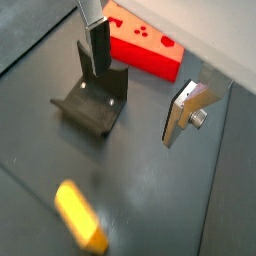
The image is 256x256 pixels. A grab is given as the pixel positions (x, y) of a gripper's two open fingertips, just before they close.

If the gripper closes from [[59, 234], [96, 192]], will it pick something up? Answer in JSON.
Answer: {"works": true}

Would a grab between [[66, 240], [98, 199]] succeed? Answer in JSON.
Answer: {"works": true}

